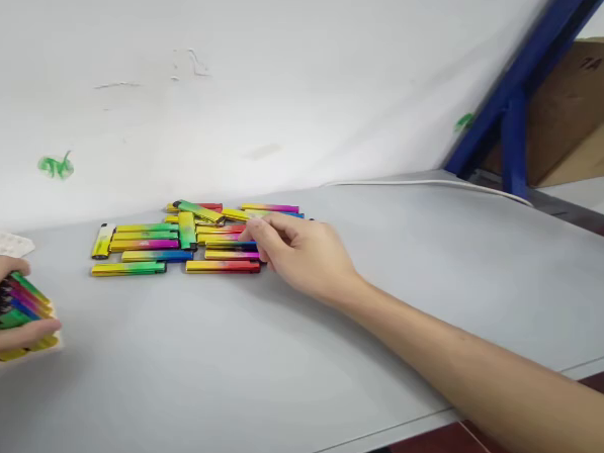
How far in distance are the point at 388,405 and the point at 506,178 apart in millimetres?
512

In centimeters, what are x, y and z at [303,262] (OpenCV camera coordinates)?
(0.0, 4.0, 27.5)

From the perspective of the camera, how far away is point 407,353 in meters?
0.259

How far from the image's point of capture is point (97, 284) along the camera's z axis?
11.43 inches

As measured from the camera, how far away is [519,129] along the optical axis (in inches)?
23.47

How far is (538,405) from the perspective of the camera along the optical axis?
221mm

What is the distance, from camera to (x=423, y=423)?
23.9 centimetres

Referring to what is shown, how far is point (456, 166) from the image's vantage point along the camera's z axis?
0.665 metres

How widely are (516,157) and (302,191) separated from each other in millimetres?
320

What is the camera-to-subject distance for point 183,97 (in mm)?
363

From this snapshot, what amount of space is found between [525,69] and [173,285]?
59.2 centimetres

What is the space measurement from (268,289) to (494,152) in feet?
1.760

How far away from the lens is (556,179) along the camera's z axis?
2.091ft

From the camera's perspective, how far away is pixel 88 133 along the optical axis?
1.086 ft

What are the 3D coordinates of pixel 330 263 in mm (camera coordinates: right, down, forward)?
(21, 41, 278)

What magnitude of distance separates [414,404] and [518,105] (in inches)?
21.97

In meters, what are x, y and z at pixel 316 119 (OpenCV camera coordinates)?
(0.014, -0.187, 0.473)
